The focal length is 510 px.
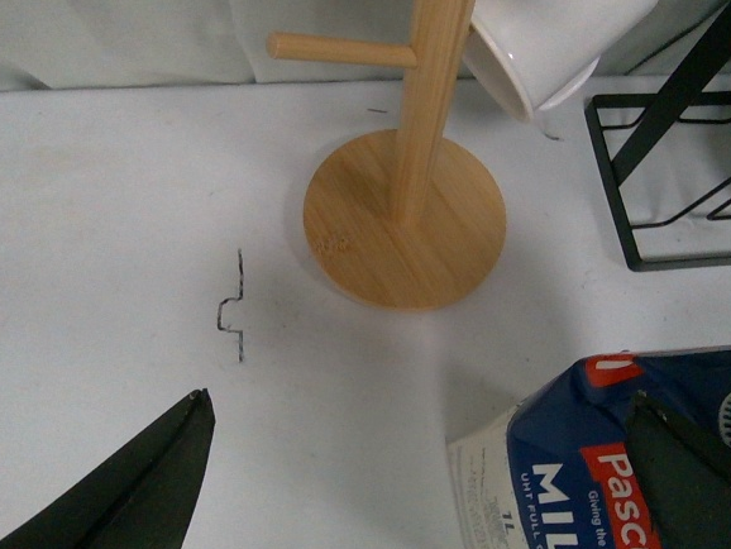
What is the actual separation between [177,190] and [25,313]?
0.12m

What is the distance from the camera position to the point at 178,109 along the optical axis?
0.36 meters

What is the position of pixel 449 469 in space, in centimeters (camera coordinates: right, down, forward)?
(4.6, 10.6, 27.0)

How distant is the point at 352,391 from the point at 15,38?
28.2cm

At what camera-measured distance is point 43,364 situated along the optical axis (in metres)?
0.29

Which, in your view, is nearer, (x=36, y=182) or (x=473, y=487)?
(x=473, y=487)

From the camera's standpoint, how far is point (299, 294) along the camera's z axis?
0.31 m

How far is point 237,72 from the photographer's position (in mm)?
345

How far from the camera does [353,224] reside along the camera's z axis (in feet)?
1.02

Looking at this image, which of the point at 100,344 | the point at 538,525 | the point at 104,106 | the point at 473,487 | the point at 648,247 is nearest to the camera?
the point at 538,525

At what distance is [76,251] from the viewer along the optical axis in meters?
0.31

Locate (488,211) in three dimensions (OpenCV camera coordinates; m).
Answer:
(0.077, -0.039, 0.317)

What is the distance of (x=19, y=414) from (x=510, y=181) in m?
0.33

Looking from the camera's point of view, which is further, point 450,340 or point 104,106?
point 104,106

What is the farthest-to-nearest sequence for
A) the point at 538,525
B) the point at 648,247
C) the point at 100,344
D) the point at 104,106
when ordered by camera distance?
1. the point at 104,106
2. the point at 648,247
3. the point at 100,344
4. the point at 538,525

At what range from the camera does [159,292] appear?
0.30m

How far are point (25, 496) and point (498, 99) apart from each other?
314 millimetres

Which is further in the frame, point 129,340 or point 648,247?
point 648,247

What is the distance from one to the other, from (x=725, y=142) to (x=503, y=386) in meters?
0.24

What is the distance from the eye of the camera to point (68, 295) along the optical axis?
0.30 m

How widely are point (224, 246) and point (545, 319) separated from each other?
7.99 inches

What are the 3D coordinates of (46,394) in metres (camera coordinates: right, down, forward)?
(-0.180, 0.067, 0.281)

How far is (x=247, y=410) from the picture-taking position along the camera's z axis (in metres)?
0.28
